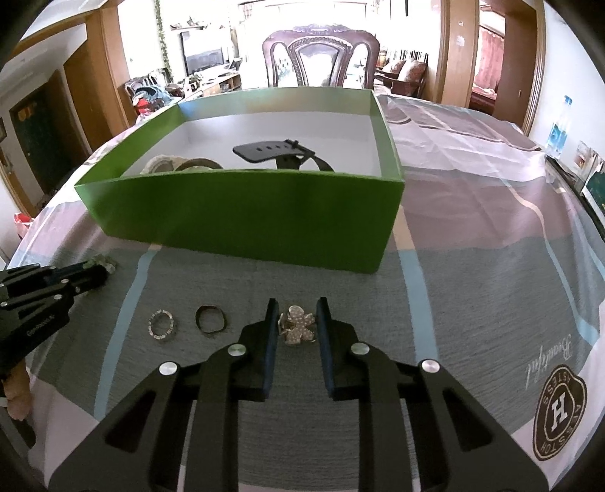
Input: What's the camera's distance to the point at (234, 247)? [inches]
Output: It's roughly 6.2 in from the lens.
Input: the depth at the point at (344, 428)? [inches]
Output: Looks like 3.6 in.
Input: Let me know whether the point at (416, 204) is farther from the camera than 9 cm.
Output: yes
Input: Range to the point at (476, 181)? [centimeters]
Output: Estimated at 22.1 cm.
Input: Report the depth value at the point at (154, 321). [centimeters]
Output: Looks like 13.3 cm.
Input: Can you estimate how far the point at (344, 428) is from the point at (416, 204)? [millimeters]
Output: Best guess: 189 mm.
